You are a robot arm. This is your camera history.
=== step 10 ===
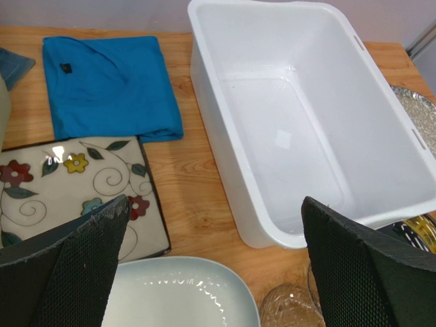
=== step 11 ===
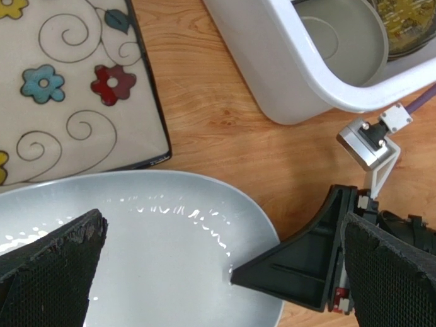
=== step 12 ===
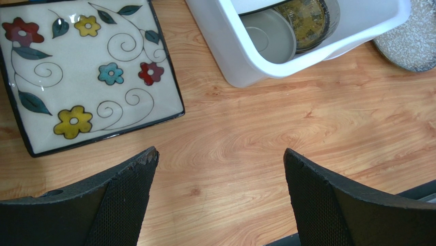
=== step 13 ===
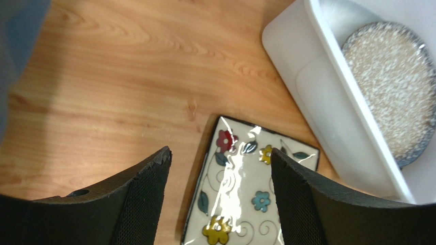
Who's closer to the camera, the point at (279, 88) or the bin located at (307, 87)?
The bin located at (307, 87).
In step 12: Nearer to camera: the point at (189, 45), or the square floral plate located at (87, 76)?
The square floral plate located at (87, 76).
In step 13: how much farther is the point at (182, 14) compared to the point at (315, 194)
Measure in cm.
26.2 cm.
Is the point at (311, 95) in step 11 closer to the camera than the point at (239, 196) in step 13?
Yes.
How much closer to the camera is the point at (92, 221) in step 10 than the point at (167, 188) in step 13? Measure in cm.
22.8 cm.
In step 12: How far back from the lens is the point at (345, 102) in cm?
47.1 cm.
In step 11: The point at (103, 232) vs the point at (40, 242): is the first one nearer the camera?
No.
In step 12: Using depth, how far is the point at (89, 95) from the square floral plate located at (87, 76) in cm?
2.8 cm.
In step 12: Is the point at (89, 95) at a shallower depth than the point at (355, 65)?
Yes.
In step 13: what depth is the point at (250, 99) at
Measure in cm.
39.1 cm.
